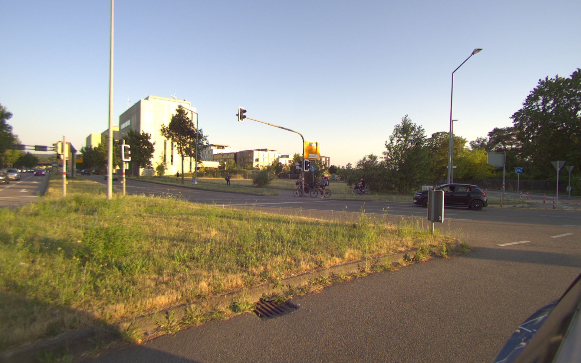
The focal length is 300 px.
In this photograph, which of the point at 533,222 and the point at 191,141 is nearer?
the point at 533,222

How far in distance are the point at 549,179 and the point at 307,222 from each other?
55.6 metres

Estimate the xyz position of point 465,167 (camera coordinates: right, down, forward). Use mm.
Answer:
(40344, -2392, 67866)

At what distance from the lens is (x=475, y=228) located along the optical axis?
374 inches

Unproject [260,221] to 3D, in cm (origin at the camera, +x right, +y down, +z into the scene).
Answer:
(-74, 117, 837)

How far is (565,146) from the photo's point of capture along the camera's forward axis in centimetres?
5565

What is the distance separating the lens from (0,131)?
146 ft

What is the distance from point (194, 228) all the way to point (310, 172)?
26268 mm

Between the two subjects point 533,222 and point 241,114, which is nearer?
point 533,222

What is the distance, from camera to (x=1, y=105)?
45.2 m

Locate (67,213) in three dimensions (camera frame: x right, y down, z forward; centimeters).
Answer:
(-673, 104, 921)

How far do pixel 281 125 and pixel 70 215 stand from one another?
1693 cm

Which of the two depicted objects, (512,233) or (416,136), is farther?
(416,136)

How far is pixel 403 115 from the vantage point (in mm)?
30340

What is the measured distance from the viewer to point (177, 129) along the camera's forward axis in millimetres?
41697

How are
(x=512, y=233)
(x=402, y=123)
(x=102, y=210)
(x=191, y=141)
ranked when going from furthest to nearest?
(x=191, y=141) → (x=402, y=123) → (x=512, y=233) → (x=102, y=210)

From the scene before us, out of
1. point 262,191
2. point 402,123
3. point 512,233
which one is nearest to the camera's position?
point 512,233

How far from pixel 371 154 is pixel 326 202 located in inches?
528

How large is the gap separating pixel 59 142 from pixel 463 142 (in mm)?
80798

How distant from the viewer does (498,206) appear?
1896 cm

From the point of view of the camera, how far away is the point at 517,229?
961 centimetres

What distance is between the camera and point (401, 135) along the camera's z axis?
30.9 meters

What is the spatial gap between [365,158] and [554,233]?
873 inches
